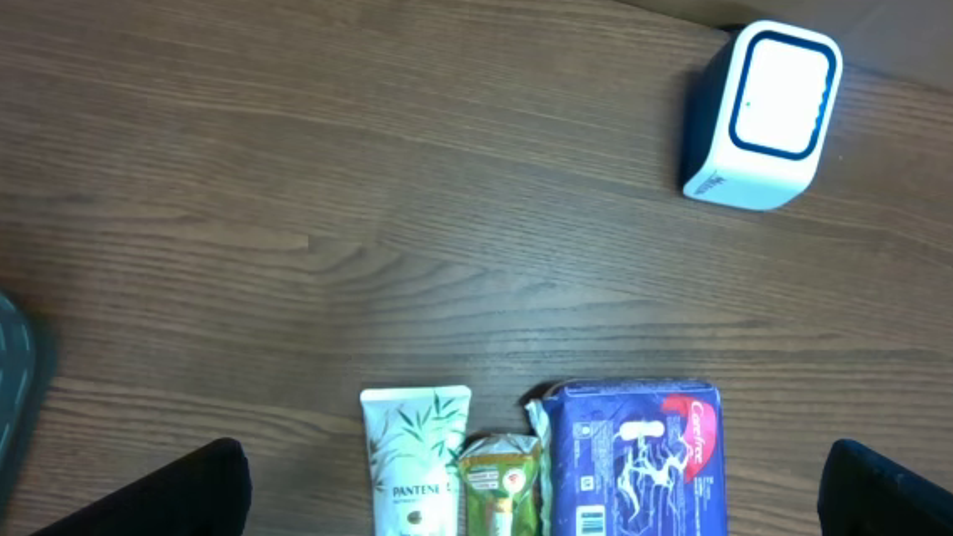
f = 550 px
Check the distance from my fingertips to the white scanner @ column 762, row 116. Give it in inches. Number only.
15.3
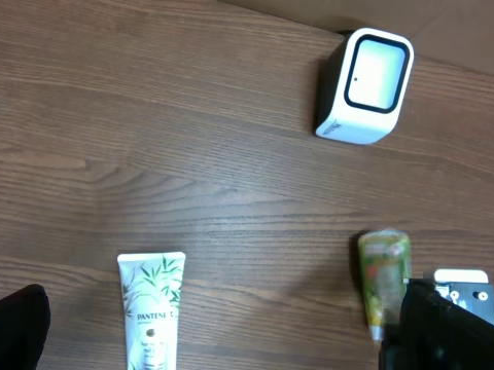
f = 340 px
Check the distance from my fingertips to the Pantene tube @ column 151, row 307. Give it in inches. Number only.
11.8
